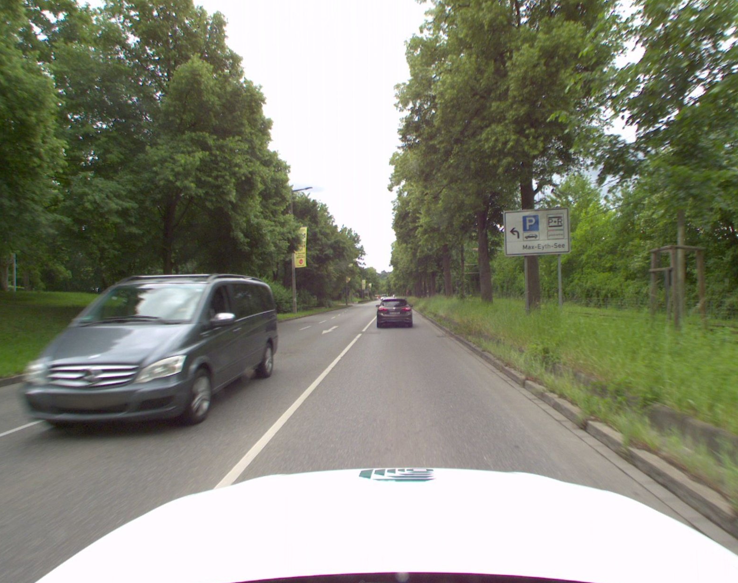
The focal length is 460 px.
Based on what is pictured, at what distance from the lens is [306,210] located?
4718 cm

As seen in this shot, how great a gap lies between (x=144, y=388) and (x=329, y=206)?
6752 cm

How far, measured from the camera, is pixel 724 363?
5009 mm

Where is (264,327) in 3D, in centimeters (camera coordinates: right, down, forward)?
(-198, 69, 882)

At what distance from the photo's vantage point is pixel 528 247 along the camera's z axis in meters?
12.5

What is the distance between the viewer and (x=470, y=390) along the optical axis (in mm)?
7164

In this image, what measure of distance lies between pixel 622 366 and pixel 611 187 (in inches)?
169

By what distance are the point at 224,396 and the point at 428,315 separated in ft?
82.2

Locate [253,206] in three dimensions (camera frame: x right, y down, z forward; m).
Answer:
(-6.12, -4.49, 24.84)

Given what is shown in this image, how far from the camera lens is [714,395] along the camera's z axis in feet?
13.5

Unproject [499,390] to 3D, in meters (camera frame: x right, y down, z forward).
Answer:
(2.04, 1.54, 7.02)

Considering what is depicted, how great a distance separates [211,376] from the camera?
6189 mm

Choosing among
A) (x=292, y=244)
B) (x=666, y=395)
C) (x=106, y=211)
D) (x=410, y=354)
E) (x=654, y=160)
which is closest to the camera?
(x=666, y=395)

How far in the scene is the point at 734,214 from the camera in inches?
988

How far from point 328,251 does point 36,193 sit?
32105 mm

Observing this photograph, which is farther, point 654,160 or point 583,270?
point 583,270

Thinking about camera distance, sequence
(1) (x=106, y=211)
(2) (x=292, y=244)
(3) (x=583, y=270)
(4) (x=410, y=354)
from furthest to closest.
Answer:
(3) (x=583, y=270) > (2) (x=292, y=244) > (1) (x=106, y=211) > (4) (x=410, y=354)

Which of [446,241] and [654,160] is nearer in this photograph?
[654,160]

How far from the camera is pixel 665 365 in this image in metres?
4.97

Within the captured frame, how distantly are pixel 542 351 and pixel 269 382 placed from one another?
4889 millimetres

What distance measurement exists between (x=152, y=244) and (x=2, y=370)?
40.1ft

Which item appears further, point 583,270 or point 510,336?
point 583,270

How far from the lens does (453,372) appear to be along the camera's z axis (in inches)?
347
